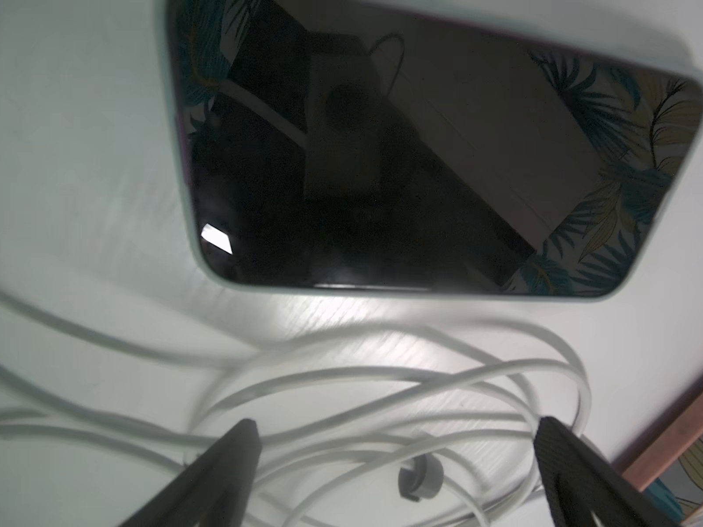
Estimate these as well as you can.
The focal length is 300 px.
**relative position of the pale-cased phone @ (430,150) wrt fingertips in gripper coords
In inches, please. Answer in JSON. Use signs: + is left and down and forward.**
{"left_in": -0.4, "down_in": -3.0, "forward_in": 1.1}

